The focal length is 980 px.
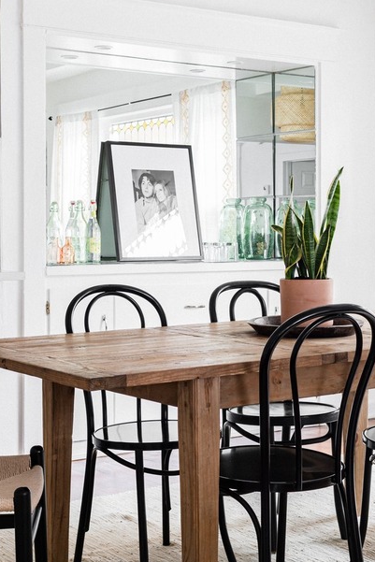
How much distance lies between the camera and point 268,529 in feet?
7.78

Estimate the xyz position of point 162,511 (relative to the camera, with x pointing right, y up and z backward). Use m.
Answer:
(-0.09, -0.81, -3.53)

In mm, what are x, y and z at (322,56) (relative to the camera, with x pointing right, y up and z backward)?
(732, 1219, -5288)

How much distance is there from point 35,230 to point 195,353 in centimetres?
196

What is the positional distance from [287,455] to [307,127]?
2.97 metres

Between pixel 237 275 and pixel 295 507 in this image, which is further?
pixel 237 275

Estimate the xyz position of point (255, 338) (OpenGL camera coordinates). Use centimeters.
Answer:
(21, -17, -299)

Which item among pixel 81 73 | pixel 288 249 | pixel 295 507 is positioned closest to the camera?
pixel 288 249

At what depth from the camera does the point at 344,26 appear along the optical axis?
17.6 feet

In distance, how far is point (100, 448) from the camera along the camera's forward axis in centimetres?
298

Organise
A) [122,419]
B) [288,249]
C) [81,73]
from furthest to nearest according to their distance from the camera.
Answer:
[81,73] → [122,419] → [288,249]

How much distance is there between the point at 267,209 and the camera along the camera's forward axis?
216 inches

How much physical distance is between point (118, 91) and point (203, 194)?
3.09 ft

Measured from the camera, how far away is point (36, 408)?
441cm

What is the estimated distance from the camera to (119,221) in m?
5.14

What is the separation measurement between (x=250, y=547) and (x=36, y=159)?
1.97 m

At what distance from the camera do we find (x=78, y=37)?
4.47m

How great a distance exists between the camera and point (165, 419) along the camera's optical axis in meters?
3.04

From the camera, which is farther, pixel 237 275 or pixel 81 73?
pixel 81 73

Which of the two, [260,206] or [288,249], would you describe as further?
[260,206]

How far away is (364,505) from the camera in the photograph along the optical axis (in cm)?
312

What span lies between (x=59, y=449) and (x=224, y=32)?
2717 mm

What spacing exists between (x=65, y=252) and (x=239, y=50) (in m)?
1.36
